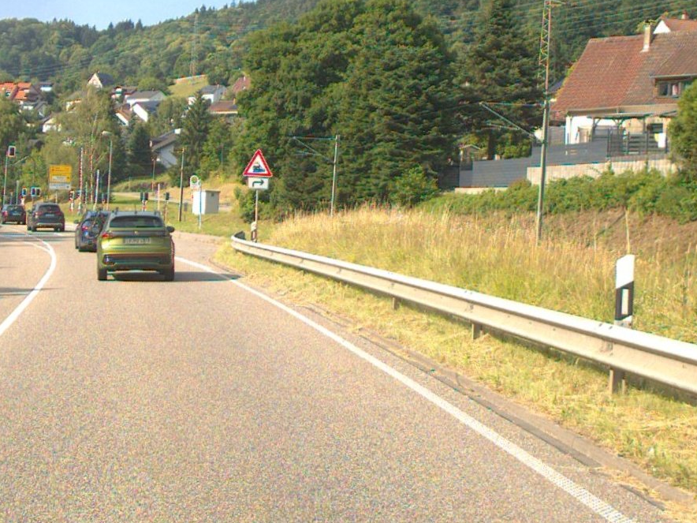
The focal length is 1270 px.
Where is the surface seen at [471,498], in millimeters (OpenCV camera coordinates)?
(660, 1222, 7081)

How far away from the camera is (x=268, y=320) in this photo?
1799 centimetres

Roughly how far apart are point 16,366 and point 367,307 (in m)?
6.72

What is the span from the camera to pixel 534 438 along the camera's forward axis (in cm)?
903

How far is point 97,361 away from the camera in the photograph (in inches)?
507

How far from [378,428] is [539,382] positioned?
1.81 m

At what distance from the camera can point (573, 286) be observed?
16.7 meters

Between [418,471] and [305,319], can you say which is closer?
[418,471]

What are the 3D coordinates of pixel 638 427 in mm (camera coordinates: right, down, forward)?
(1859, 1018, 8522)

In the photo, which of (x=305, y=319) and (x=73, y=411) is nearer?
(x=73, y=411)

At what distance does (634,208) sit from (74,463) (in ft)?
200

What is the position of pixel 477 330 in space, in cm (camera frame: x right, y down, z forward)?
(136, 69, 1384)

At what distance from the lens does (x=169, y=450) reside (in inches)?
324

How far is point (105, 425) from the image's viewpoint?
29.9 ft

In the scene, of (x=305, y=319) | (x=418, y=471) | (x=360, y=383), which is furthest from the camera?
(x=305, y=319)

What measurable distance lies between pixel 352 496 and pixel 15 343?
836 centimetres

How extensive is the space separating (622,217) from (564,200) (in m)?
7.97

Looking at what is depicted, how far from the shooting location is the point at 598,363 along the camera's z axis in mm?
10646

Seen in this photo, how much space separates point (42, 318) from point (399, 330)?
18.3 ft

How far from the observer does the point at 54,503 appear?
6664 mm

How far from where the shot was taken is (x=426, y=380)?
39.3 ft

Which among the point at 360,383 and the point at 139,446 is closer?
the point at 139,446

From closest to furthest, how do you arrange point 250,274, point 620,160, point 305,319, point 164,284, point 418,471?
point 418,471
point 305,319
point 164,284
point 250,274
point 620,160
